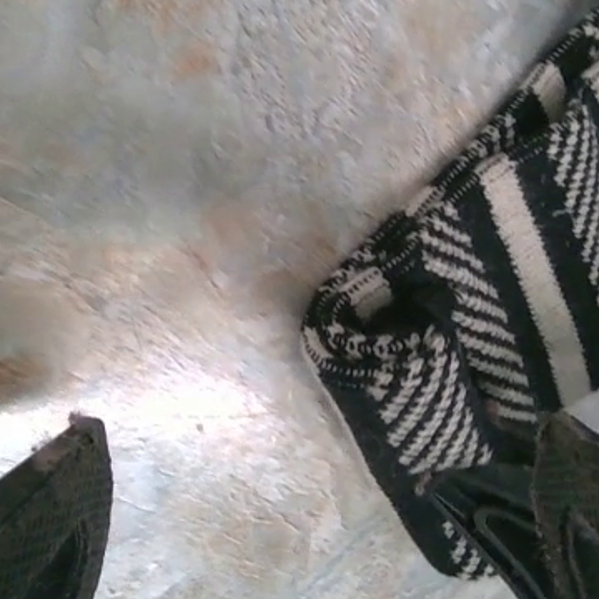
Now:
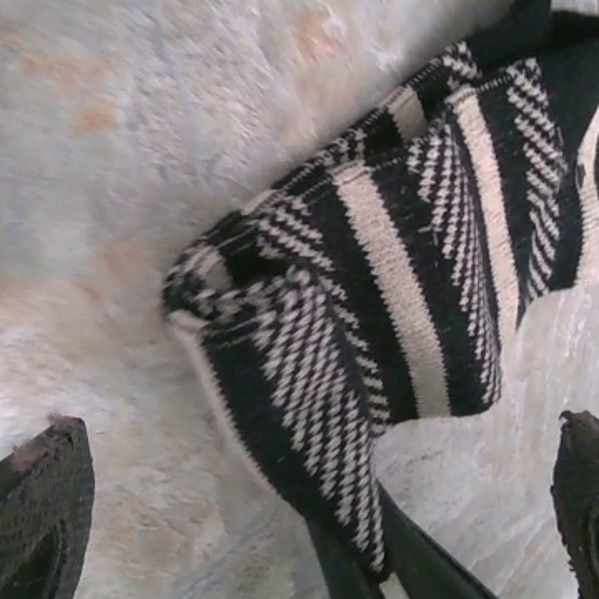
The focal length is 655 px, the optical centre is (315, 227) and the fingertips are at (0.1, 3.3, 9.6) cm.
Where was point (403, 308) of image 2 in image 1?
[538, 290]
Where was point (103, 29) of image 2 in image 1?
out of view
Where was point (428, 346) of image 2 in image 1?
[562, 323]
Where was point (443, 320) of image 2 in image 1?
[574, 296]
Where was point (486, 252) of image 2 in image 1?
out of view
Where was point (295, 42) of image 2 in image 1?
out of view
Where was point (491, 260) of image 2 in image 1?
out of view
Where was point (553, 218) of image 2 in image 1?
out of view
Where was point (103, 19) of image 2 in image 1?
out of view
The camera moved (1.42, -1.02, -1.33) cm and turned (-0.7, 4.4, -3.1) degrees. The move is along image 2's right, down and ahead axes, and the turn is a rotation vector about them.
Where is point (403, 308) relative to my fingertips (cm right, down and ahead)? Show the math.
Match in image 1: (538, 290)
Lens distortion: small
With the camera's turn undone = (538, 290) rotated by (0.7, -4.4, 3.1) degrees = (480, 291)
Shift in x = 480 - 403 = 77 px
Pixels from centre = 480 - 315 = 165 px
Depth = (focal length * move right - pixels from centre * move ahead) / shift = (655 * 1.42 - 165 * (-1.33)) / 77 = (930.1 - (-219.45)) / 77 = 1149.55 / 77 = 14.9 cm
Right of the camera = (x - centre x) * depth / focal length = (403 - 315) * 14.9 / 655 = 2.0 cm
Down from the camera = (y - centre y) * depth / focal length = (308 - 227) * 14.9 / 655 = 1.8 cm
From the fingertips = (right, down, depth) - fingertips = (2.0, 1.8, 14.9) - (0.1, 3.3, 9.6) = (1.9, -1.5, 5.3) cm
Would closing now pinch that exact spot? no
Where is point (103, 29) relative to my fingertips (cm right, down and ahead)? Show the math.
Match in image 1: out of view, so can't triangulate
Depth ~ 11.6 cm
Right of the camera = (x - centre x) * depth / focal length = (103 - 315) * 11.6 / 655 = -3.8 cm
Down from the camera = (y - centre y) * depth / focal length = (29 - 227) * 11.6 / 655 = -3.5 cm
From the fingertips = (right, down, depth) - fingertips = (-3.8, -3.5, 11.6) - (0.1, 3.3, 9.6) = (-3.9, -6.8, 2.0) cm
Would closing now pinch that exact spot? no
